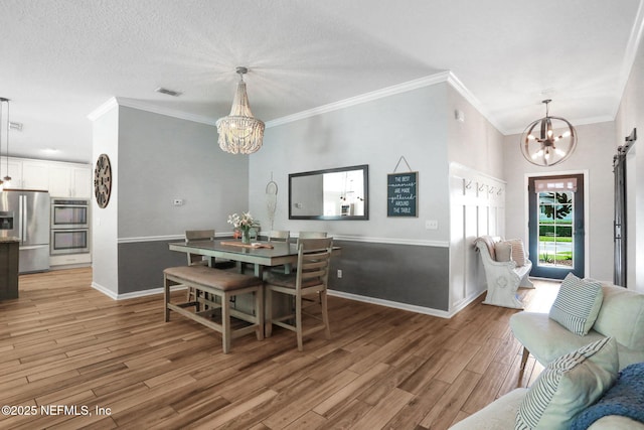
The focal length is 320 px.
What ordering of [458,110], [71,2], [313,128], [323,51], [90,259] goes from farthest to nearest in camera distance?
1. [90,259]
2. [313,128]
3. [458,110]
4. [323,51]
5. [71,2]

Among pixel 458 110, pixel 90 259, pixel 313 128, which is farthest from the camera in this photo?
pixel 90 259

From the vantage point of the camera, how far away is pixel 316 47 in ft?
10.3

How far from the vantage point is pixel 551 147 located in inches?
206

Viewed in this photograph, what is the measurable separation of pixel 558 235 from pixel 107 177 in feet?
24.7

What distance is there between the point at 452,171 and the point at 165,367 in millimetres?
3498

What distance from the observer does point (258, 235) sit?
19.1ft

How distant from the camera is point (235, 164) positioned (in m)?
5.86

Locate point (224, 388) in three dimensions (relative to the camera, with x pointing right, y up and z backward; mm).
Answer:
(-669, -1192, -2229)

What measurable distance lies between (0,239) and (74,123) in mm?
2144

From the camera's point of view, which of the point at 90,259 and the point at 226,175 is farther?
the point at 90,259

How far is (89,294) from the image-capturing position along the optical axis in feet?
15.8

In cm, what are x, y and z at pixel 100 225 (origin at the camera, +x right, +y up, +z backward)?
(-340, -15, -495)

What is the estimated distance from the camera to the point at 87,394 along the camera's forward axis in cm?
217

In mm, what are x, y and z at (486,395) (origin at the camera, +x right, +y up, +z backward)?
(1095, -1199, -2154)

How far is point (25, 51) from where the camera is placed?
3.15m

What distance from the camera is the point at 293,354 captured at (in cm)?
276

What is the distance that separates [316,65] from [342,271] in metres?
2.71

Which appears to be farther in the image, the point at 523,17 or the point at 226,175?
the point at 226,175

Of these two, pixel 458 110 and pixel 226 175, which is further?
pixel 226 175

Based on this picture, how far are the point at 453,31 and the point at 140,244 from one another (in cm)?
464

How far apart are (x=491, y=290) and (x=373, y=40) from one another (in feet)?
11.2

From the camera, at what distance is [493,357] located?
8.94ft
